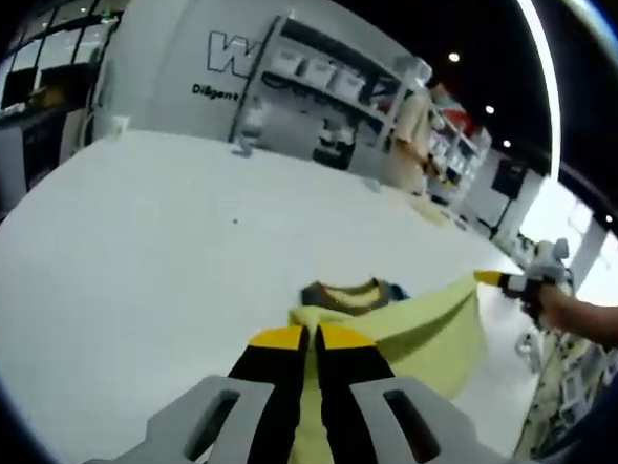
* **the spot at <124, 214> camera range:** 0.3 m.
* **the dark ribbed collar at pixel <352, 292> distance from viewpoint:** 0.3 m.
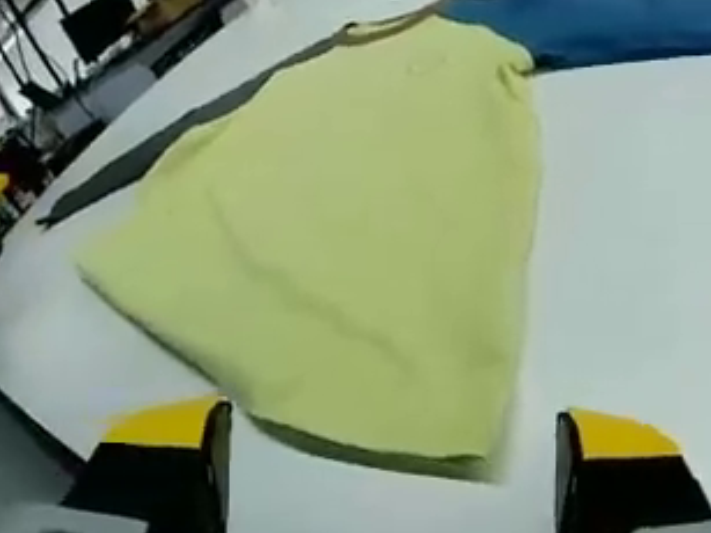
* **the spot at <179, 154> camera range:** 0.4 m.
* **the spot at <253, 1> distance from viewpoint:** 1.0 m.
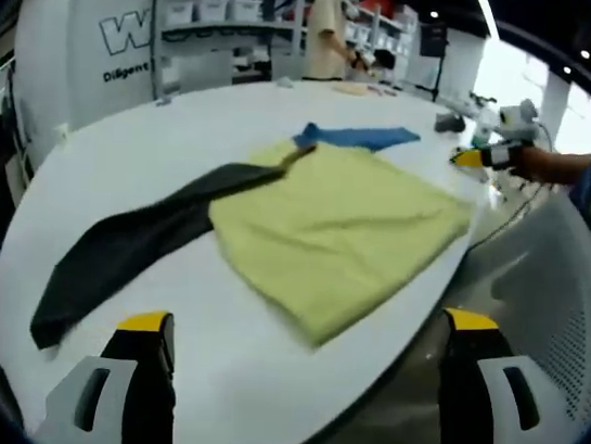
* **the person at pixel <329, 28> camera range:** 1.1 m.
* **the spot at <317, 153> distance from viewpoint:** 0.4 m.
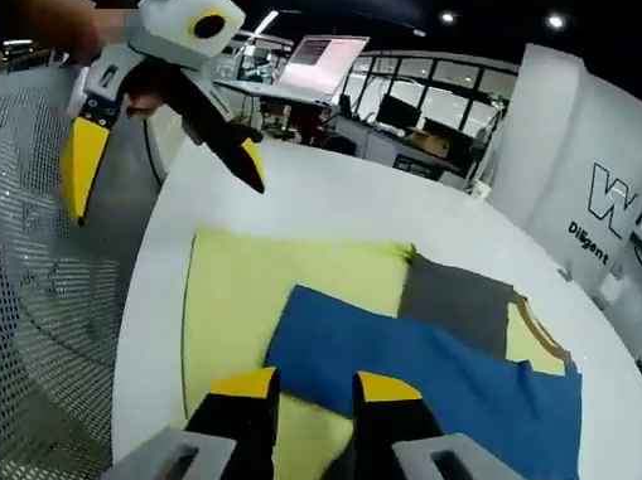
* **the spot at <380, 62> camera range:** 4.8 m.
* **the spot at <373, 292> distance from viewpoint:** 0.2 m.
